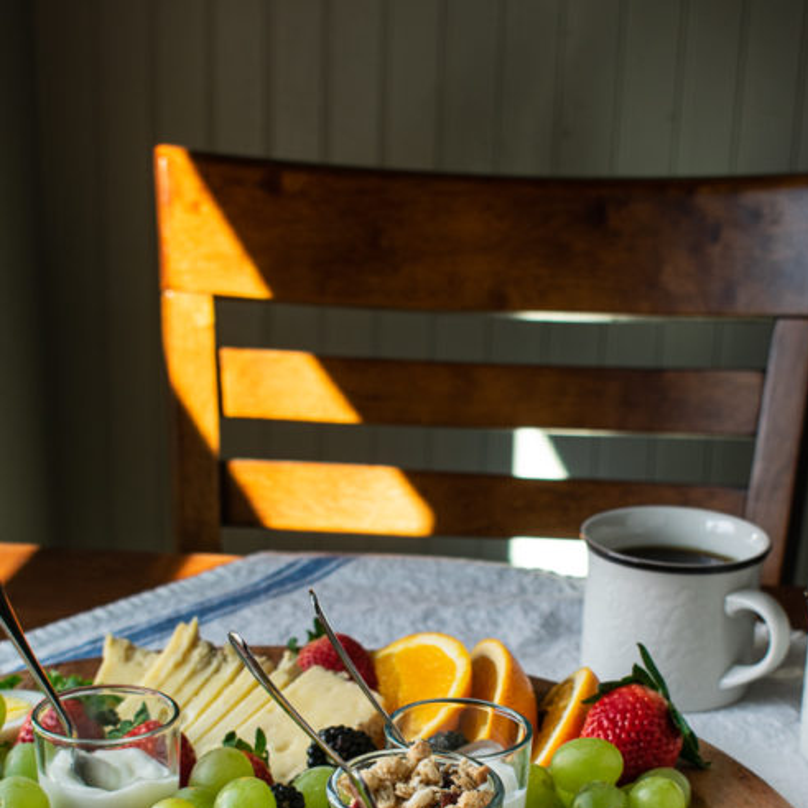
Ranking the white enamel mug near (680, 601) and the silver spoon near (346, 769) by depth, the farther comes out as the white enamel mug.
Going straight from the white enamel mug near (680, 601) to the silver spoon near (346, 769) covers 31.9 centimetres.
